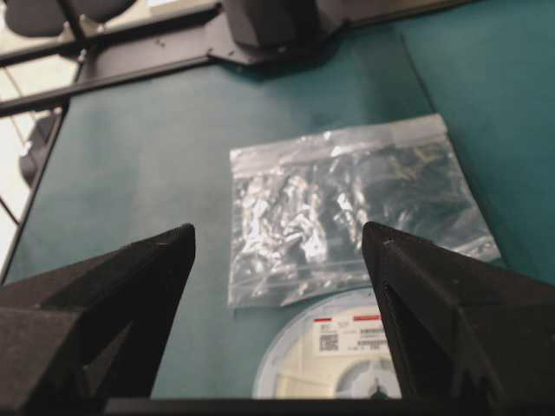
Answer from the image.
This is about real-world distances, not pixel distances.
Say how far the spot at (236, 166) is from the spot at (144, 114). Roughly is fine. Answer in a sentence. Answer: It comes to 19 centimeters.
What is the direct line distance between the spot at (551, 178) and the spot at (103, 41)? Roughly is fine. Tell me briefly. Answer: Around 71 centimeters, point to point.
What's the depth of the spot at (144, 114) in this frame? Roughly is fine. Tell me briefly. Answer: Looks like 73 centimeters.
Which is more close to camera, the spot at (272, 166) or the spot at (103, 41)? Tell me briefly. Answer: Should be the spot at (272, 166).
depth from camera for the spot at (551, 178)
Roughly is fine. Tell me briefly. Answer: Depth: 50 centimeters.
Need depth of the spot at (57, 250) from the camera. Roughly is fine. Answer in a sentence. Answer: I'd estimate 59 centimeters.
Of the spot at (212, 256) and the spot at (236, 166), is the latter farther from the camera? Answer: yep
